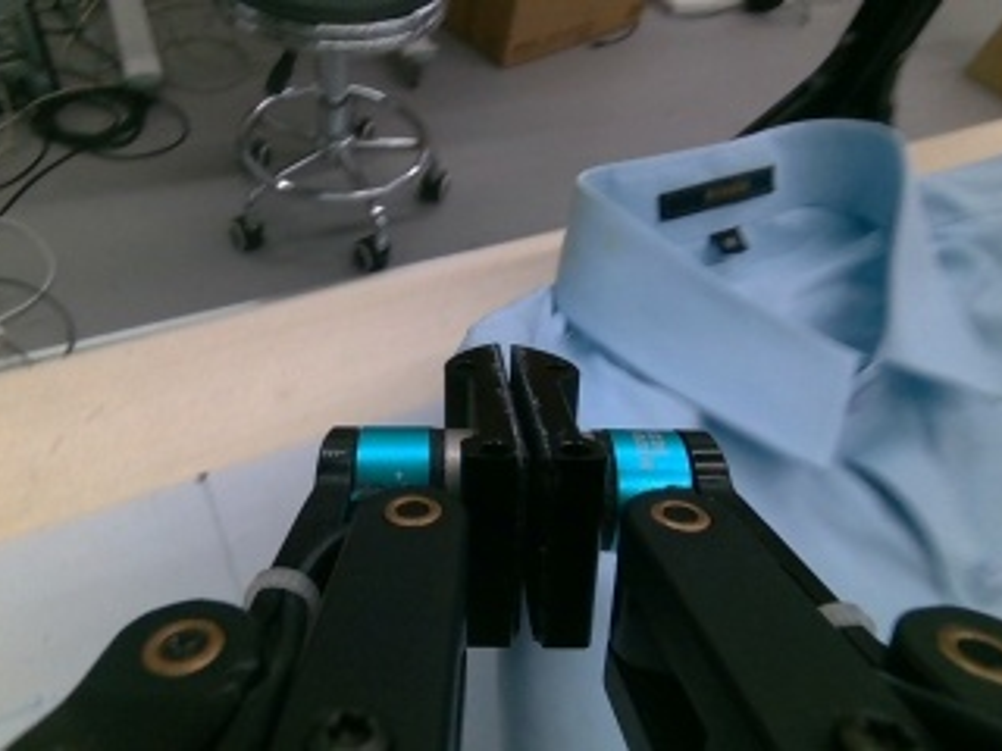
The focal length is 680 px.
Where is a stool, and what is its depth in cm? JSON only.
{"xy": [352, 164], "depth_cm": 113.2}
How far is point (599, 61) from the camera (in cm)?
171.0
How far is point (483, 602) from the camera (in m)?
0.09
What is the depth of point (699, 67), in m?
1.76
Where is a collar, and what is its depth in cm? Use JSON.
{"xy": [702, 336], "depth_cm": 21.7}
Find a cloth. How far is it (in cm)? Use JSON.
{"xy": [825, 308], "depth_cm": 24.4}
